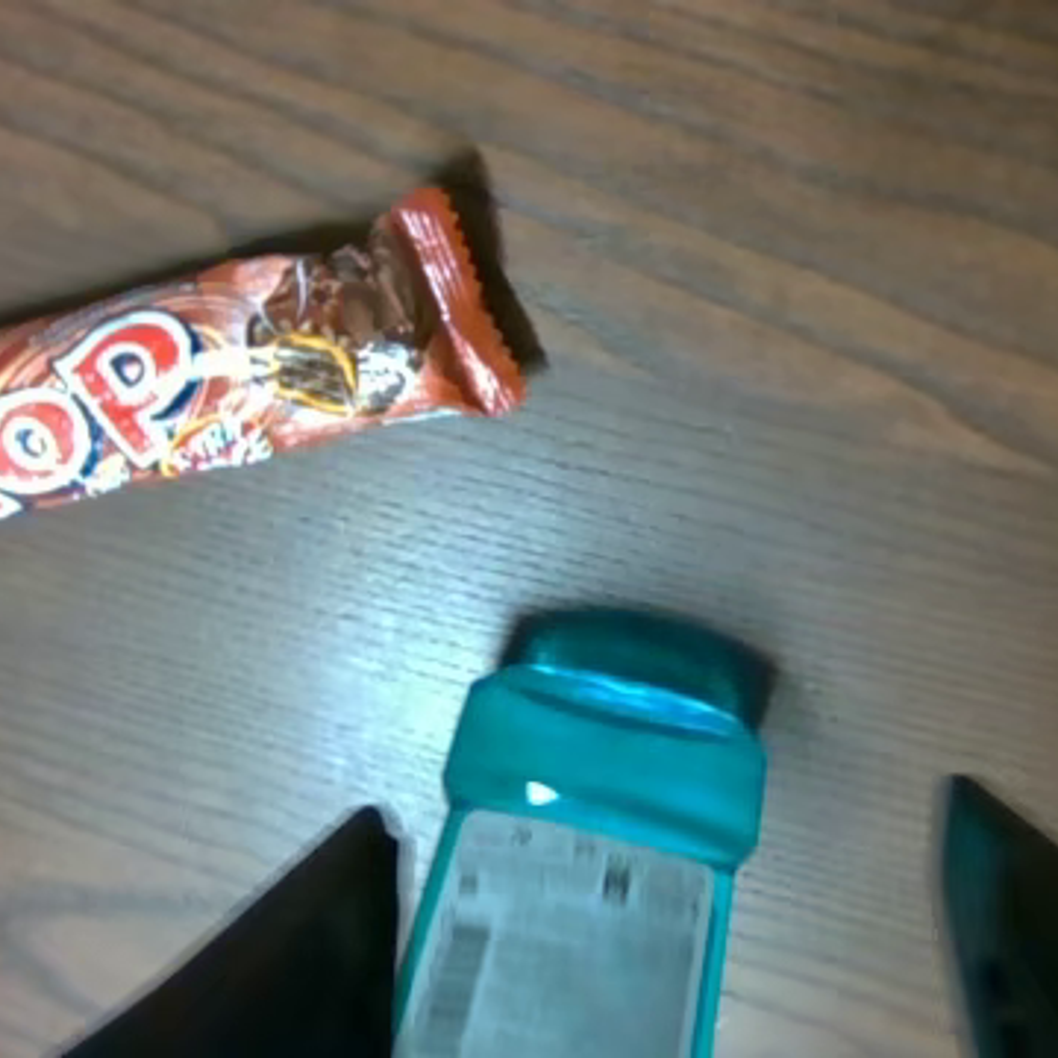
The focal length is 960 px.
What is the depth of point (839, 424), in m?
0.229
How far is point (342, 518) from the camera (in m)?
0.246
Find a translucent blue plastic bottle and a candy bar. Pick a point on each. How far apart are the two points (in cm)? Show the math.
Translucent blue plastic bottle: at (606, 762), depth: about 21.8 cm
Candy bar: at (286, 351), depth: about 21.5 cm
Difference in the image plane: about 11.8 cm
Depth difference = 21.8 - 21.5 = 0.3 cm
Straight-line distance = sqrt(difference in the image plane^2 + depth difference^2) = sqrt(11.8^2 + 0.3^2) = 11.8 cm
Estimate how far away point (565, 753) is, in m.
0.218
